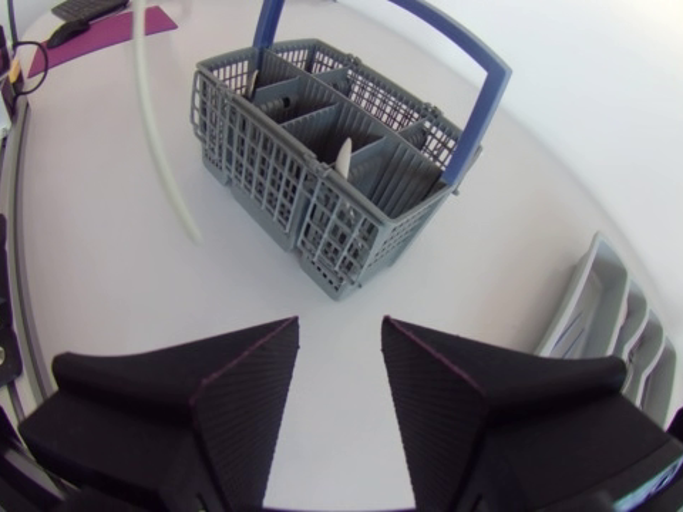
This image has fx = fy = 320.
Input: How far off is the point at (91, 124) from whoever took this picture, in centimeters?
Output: 30.6 centimeters
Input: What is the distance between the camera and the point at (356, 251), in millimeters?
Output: 208 millimeters
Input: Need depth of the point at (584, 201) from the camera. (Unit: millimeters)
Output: 524 millimeters
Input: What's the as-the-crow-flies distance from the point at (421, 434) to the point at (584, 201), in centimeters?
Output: 67.9 centimeters
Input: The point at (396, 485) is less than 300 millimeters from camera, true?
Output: yes
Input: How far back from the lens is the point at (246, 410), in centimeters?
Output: 6.2 centimeters
